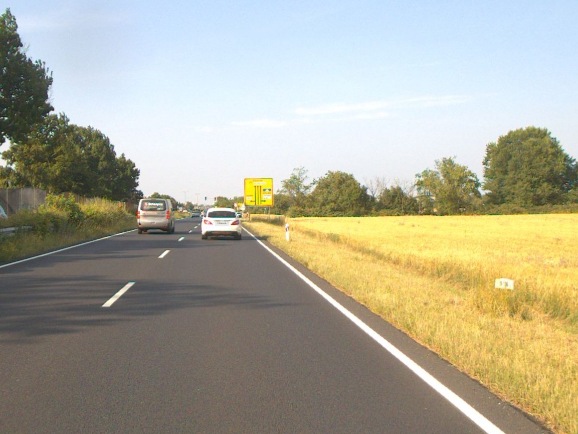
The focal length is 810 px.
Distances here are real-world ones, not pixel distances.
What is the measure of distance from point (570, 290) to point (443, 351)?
33.1 feet

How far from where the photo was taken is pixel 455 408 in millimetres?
6553

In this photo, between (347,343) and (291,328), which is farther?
(291,328)

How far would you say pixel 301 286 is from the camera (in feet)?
53.0

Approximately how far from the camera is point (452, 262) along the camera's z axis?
1022 inches

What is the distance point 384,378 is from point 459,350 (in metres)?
1.25

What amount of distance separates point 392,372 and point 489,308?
545 centimetres

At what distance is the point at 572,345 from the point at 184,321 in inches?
192

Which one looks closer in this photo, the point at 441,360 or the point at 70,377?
the point at 70,377

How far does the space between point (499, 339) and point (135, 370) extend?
14.8 feet

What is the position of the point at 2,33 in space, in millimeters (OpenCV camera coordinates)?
(-25610, -15656, 70654)

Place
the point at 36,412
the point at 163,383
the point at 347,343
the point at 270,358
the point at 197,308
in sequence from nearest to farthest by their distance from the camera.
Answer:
the point at 36,412
the point at 163,383
the point at 270,358
the point at 347,343
the point at 197,308

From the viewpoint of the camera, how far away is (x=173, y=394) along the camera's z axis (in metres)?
6.58

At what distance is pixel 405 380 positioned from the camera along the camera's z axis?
289 inches

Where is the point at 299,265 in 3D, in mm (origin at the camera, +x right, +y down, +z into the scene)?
(265, 1222, 21630)

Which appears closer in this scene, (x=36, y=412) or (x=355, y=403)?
(x=36, y=412)

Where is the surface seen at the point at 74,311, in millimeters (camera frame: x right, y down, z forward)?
(-3130, 1316, 11680)

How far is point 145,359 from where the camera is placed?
814 cm

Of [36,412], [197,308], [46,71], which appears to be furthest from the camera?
[46,71]

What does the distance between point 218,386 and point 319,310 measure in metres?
5.55

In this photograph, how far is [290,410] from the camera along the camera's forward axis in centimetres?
626

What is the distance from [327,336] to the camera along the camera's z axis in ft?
32.2

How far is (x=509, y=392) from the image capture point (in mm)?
6989
